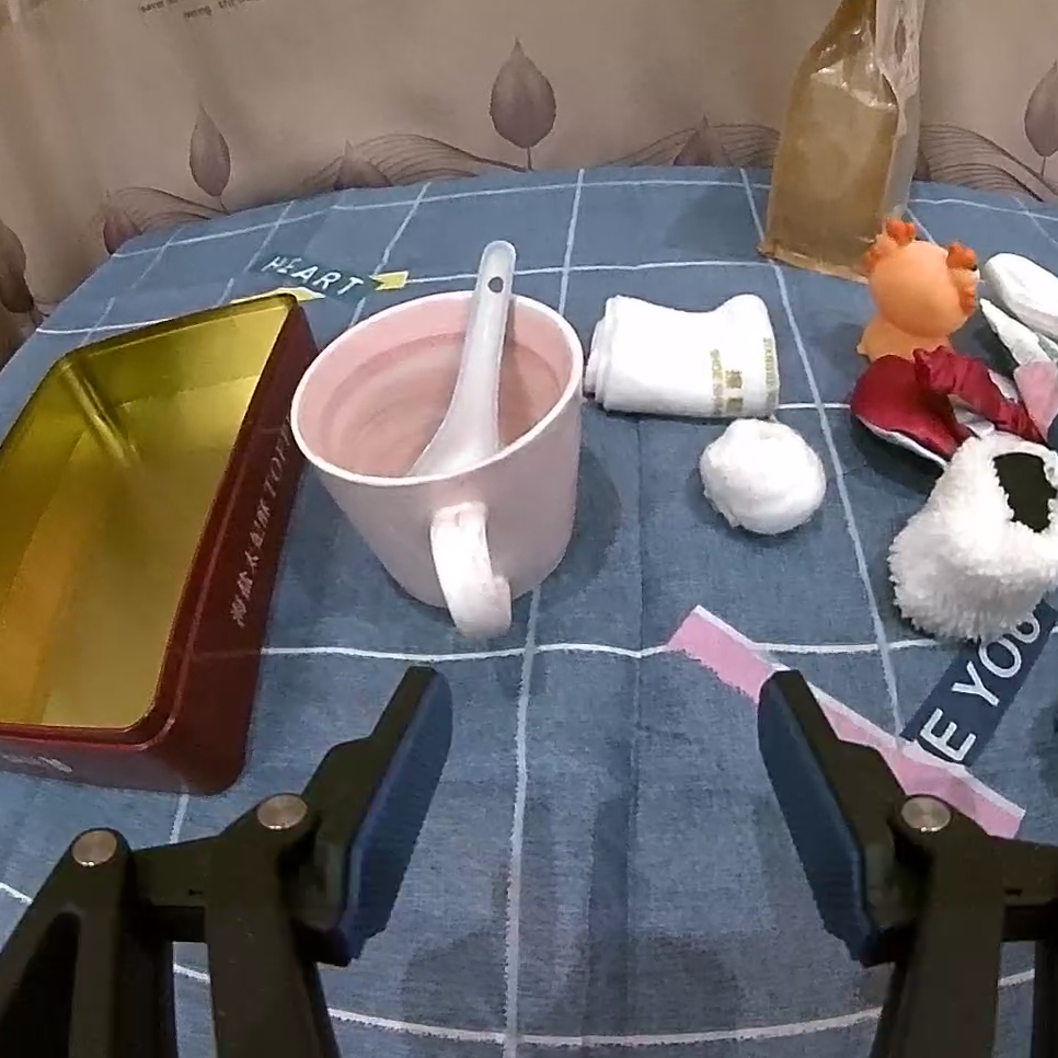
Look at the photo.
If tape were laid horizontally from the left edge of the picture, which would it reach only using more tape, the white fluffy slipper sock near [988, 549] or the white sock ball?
The white fluffy slipper sock.
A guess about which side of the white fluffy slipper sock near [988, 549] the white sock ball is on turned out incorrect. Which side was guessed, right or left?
Right.
